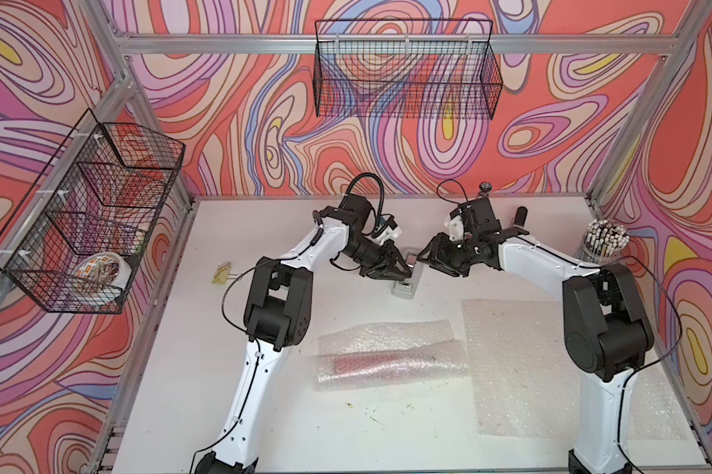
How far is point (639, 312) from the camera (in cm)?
56.2
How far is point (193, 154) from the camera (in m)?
1.15
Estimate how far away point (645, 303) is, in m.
1.06
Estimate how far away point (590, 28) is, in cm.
92.0
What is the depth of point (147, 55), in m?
0.94
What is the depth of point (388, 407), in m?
0.86
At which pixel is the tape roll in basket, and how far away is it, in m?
(99, 267), 0.736 m
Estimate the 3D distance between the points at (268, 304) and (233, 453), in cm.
23.1
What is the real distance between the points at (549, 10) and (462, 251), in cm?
53.3
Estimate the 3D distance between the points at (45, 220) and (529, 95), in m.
1.02
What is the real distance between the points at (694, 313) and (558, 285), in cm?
49.8
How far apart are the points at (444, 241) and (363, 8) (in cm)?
51.3
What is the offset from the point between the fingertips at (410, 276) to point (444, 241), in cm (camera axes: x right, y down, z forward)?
6.6, -8.2, -8.7
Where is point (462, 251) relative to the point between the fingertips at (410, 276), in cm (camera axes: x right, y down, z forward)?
9.4, -6.2, -12.6
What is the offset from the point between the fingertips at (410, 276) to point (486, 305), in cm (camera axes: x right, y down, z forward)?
17.9, 6.7, 0.5
